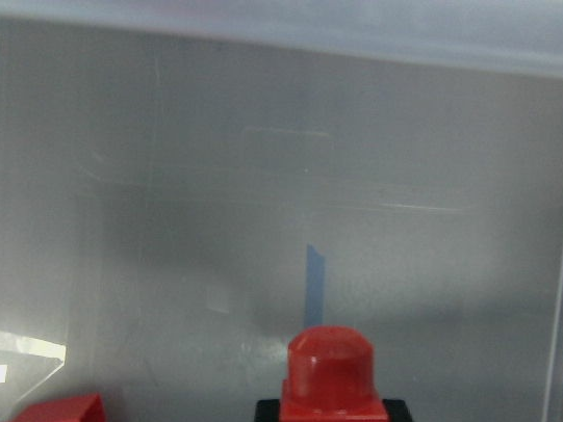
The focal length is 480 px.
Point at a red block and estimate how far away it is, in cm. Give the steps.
Location: (333, 418)
Endpoints: (280, 412), (386, 413)
Size in pixels = sqrt((386 - 280)**2 + (413 - 412)**2) = 106 px
Actual size ~ 3.4 cm
Distance from the camera = focal length * actual size / size in pixels = 480 * 3.4 / 106 = 15.4 cm
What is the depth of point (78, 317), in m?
0.248
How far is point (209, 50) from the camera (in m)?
0.244
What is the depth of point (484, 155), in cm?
26.1
